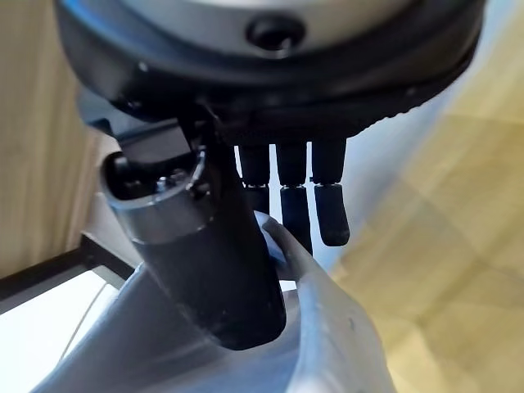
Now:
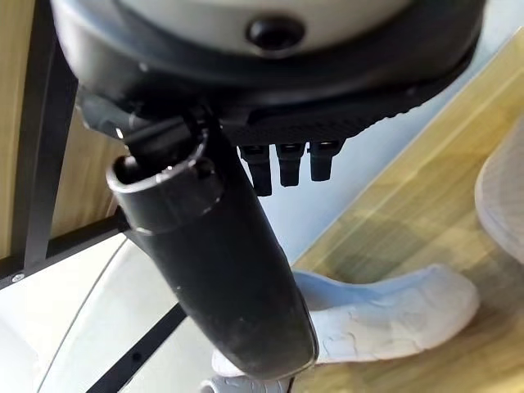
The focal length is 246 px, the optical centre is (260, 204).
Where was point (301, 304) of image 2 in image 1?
on the gripper
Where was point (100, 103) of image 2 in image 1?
on the gripper
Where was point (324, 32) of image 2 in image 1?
on the gripper
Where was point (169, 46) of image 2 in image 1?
on the gripper
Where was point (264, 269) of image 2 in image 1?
on the gripper
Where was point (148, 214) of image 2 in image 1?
on the gripper
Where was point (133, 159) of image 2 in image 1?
on the gripper
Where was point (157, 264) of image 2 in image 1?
on the gripper
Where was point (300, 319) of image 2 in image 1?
on the gripper
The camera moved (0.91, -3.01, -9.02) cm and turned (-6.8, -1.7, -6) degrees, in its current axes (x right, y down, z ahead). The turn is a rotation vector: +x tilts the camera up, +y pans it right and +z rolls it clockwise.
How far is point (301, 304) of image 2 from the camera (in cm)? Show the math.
In image 1: it moves with the camera, so can't triangulate
Depth ≈ 8.3 cm
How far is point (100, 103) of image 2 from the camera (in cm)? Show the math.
In image 1: it moves with the camera, so can't triangulate
Depth ≈ 5.3 cm
